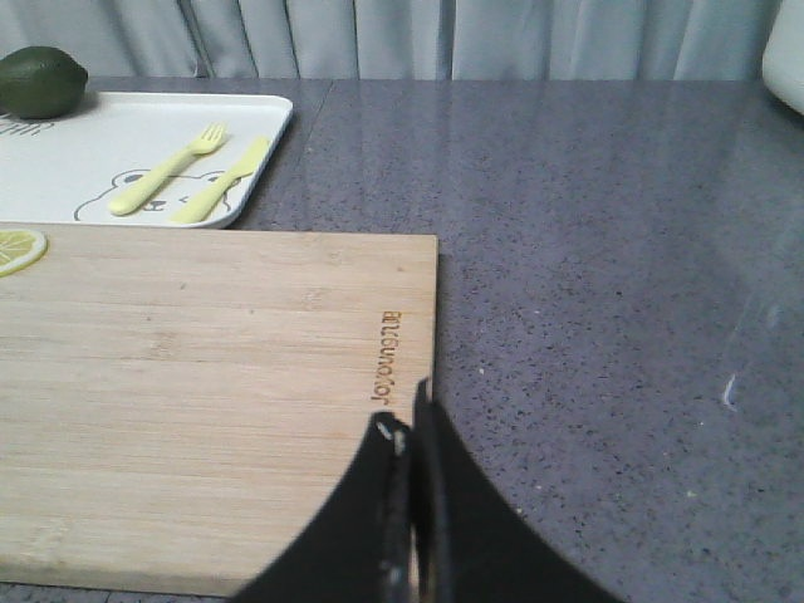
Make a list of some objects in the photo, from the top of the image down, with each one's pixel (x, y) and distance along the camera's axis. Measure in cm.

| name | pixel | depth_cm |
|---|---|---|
| dark green avocado | [35, 82] | 58.5 |
| white tray | [67, 170] | 52.4 |
| yellow fork | [132, 197] | 46.6 |
| yellow knife | [199, 206] | 46.2 |
| wooden cutting board | [177, 406] | 29.3 |

